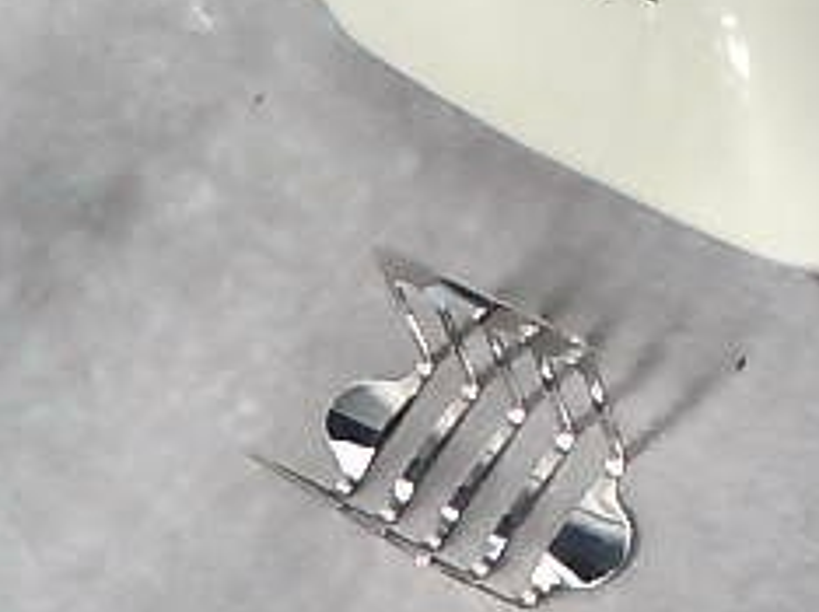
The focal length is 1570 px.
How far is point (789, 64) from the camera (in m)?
0.361
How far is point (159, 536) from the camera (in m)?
0.525
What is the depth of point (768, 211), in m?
0.427
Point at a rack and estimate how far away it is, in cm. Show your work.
Location: (484, 442)
Edge pixels: (419, 561), (557, 326)
Apparent size = sqrt((557 - 419)^2 + (561 - 326)^2) = 273 px
Actual size ≈ 8.6 cm
Distance from the camera = focal length * actual size / apparent size = 1570 * 8.6 / 273 = 49.5 cm
